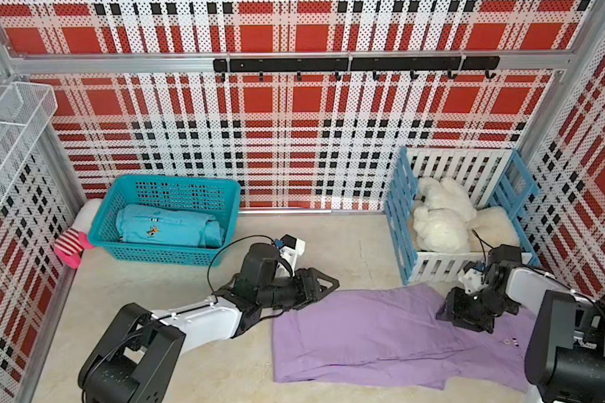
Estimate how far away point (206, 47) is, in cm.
91.2
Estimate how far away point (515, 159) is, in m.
1.099
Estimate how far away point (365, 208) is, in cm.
127.4
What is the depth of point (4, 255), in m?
0.923
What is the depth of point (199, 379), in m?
0.925
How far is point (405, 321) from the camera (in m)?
0.998
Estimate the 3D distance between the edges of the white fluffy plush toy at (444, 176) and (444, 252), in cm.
24.2
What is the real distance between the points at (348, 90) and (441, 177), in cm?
35.1
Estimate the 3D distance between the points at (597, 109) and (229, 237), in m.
0.836
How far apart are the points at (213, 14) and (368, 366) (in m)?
0.786
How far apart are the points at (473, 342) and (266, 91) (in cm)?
73.6
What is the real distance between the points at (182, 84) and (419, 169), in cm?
63.7
